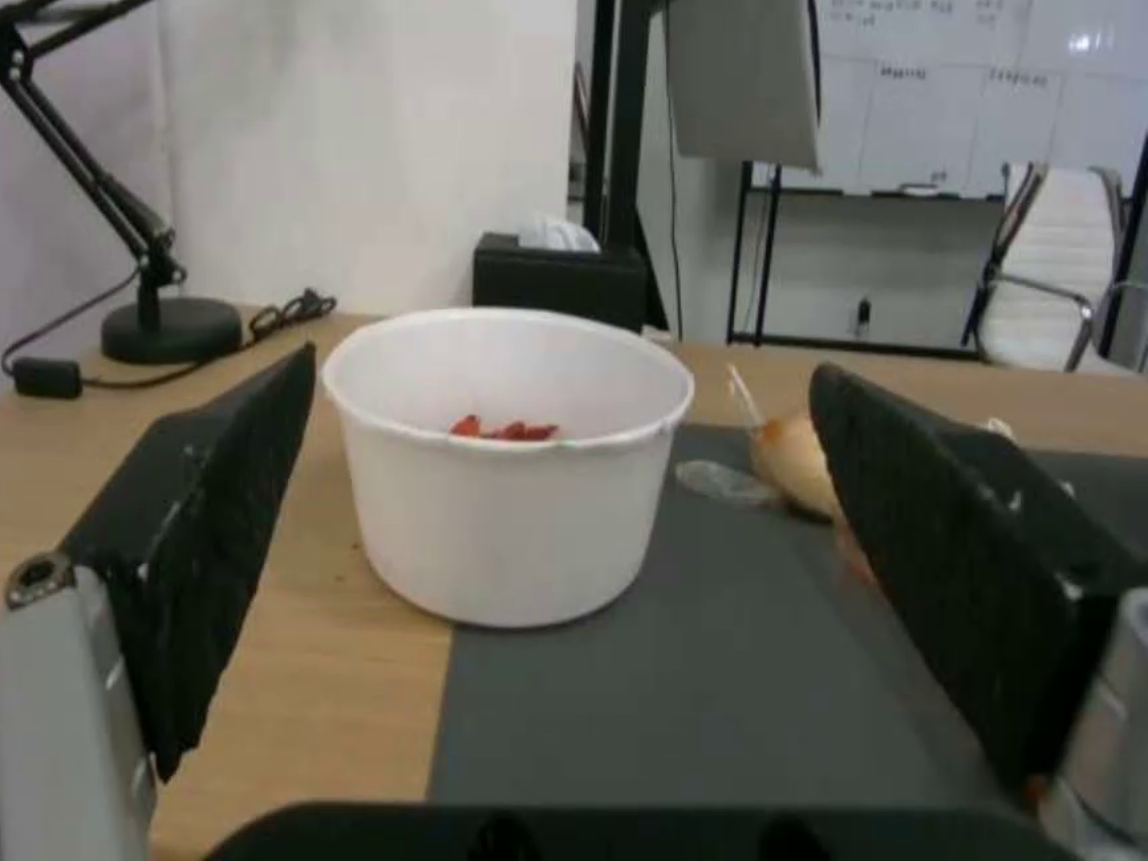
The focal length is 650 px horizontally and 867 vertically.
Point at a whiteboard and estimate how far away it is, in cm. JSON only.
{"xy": [986, 27], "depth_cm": 254.6}
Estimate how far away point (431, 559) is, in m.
0.352
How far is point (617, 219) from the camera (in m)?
0.969
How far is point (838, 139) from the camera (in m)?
2.662
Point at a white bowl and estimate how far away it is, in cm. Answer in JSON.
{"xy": [486, 531], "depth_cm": 33.3}
